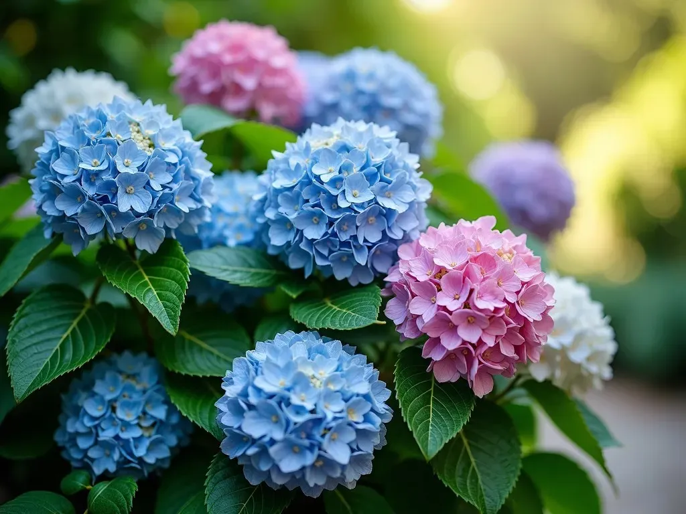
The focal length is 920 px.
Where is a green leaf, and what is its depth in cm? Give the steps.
Position in the image: (237, 130)
Edge pixels: (181, 113), (284, 146)
Size in the image = sqrt((284 - 181)^2 + (146 - 113)^2) = 108 px
Real size: about 11.0 cm
Distance = focal length * real size / size in the image = 920 * 11.0 / 108 = 93.7 cm
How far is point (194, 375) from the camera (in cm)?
82.5
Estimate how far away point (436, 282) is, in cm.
75.7
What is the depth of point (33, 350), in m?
0.79
